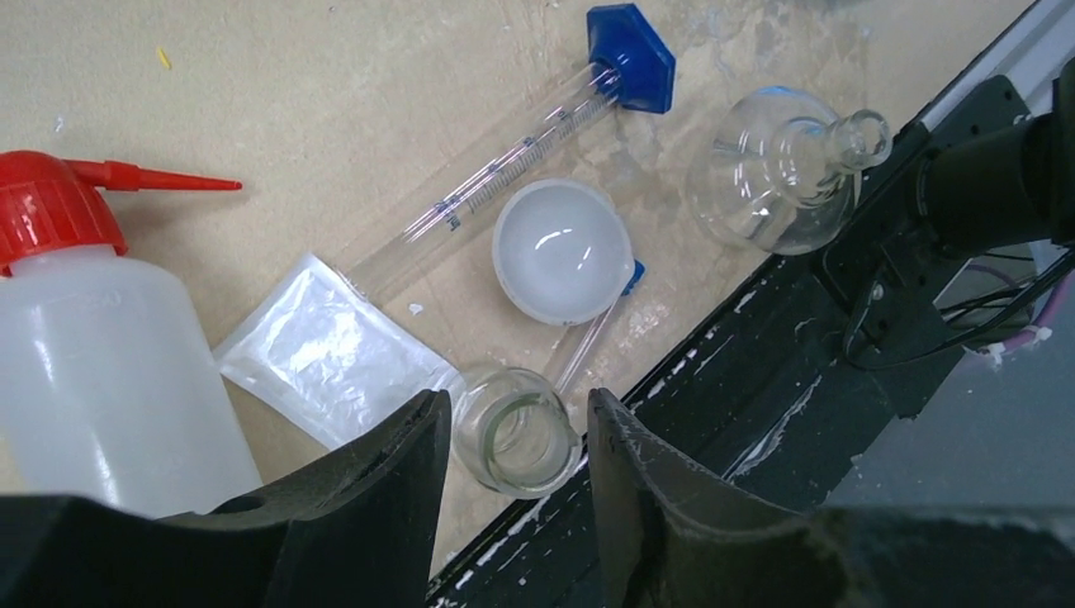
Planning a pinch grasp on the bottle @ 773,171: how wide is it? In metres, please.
Approx. 0.072 metres.
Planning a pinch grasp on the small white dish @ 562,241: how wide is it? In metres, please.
Approx. 0.064 metres.
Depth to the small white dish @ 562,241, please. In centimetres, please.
Approx. 25.1 centimetres.
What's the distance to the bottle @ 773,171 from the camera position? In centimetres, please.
Approx. 23.6 centimetres.
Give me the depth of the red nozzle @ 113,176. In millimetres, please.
Approx. 191 millimetres.
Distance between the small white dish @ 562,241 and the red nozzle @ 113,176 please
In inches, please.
Approx. 6.8 inches.
